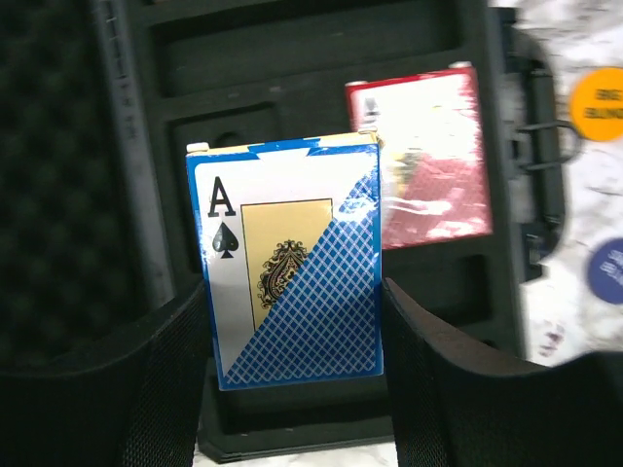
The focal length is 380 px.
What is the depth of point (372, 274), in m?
0.137
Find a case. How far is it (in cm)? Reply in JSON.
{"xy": [292, 58], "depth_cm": 23.1}
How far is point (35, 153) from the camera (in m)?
0.200
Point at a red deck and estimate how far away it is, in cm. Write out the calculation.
Position in the image: (428, 165)
Opposite edges: (409, 77), (437, 241)
Apparent span = √((437 - 409)² + (241 - 77)²) = 166 px
Actual span ≈ 9.0 cm
Distance from the camera = focal length × actual span / apparent span = 380 × 9.0 / 166 = 20.6 cm
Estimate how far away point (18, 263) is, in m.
0.194
